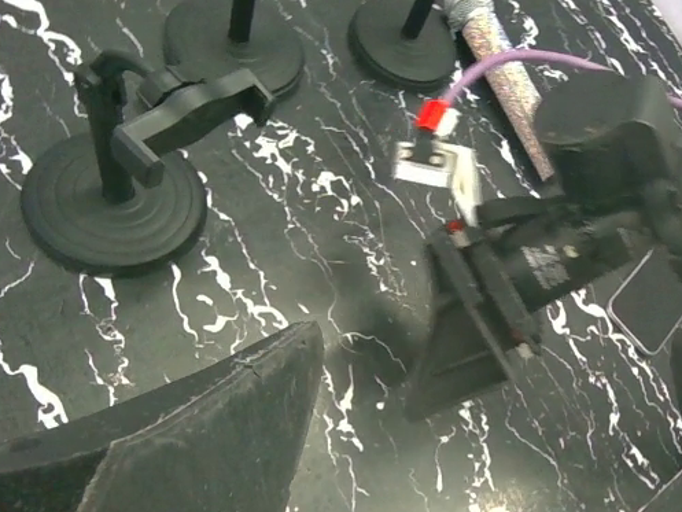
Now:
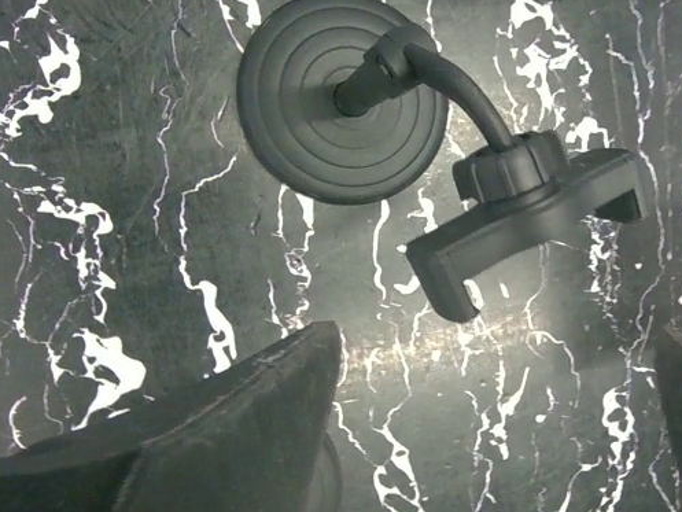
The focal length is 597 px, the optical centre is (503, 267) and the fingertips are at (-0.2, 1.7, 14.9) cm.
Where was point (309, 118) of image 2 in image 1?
[87, 212]
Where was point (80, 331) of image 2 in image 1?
out of view
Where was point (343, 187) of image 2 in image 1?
[131, 256]
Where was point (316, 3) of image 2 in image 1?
[74, 141]
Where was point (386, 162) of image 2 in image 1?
[164, 229]
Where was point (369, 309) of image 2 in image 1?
[187, 351]
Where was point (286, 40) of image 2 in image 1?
[53, 168]
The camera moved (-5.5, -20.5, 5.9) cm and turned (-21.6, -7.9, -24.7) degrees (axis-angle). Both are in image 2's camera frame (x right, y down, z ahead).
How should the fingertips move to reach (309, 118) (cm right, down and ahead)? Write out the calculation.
Match in image 1: (87, 212)
Lens distortion: small
With the camera's turn undone = (87, 212) rotated by (21.6, 7.9, 24.7) degrees = (255, -190)
Parallax in y = -190 - 118 = -308 px
Pixels from centre = -190 - 267 = -457 px
Depth = (focal length * move down - pixels from centre * move ahead) / parallax = (597 * (-20.5) - (-457) * 5.9) / (-308) = (-12238.5 - (-2696.3)) / (-308) = -9542.2 / (-308) = 31.0 cm
Right of the camera = (x - centre x) * depth / focal length = (309 - 503) * 31.0 / 597 = -10.1 cm
Down from the camera = (y - centre y) * depth / focal length = (118 - 267) * 31.0 / 597 = -7.7 cm
From the fingertips = (right, down, depth) - fingertips = (-10.1, -7.7, 31.0) - (-0.2, 1.7, 14.9) = (-9.9, -9.4, 16.1) cm
Is that point where the fingertips would close? no
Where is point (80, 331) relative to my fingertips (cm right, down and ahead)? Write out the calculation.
Match in image 1: out of view, so can't triangulate
Depth by eye ≈ 29.9 cm
Right of the camera ≈ -21.5 cm
Down from the camera ≈ 3.3 cm
From the fingertips = (right, down, depth) - fingertips = (-21.5, 3.3, 29.9) - (-0.2, 1.7, 14.9) = (-21.3, 1.6, 15.0) cm
Is that point where the fingertips would close? no
